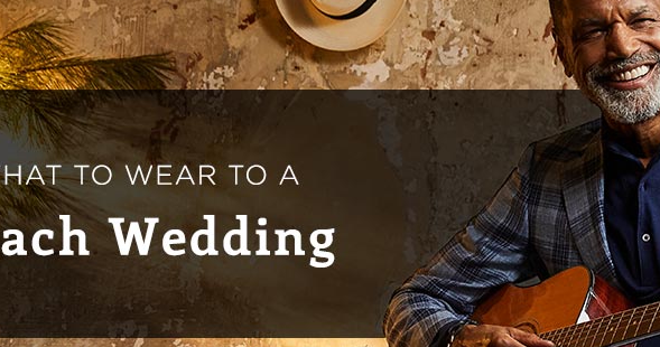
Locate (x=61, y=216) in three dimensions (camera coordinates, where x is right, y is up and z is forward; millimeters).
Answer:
(-770, -124, 3030)

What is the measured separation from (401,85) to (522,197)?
1.07 metres

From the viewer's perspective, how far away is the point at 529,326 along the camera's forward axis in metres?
1.81

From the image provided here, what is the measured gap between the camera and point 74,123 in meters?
3.04

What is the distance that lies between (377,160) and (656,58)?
1336 mm

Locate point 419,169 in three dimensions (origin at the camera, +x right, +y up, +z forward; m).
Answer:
(0.25, 0.01, 2.91)

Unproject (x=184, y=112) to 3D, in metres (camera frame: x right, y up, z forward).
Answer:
(-0.42, 0.17, 3.01)

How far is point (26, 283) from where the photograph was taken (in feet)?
9.96

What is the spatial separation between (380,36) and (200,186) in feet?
2.19

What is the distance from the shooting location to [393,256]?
2898 mm

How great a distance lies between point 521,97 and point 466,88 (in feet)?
0.51

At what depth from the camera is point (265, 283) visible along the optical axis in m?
2.95

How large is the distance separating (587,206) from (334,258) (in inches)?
49.8

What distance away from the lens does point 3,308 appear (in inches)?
120

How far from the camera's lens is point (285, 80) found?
2973mm

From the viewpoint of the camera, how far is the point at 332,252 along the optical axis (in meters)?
2.92

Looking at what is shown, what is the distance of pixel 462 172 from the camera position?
2.89m

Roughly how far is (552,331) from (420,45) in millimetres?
1373
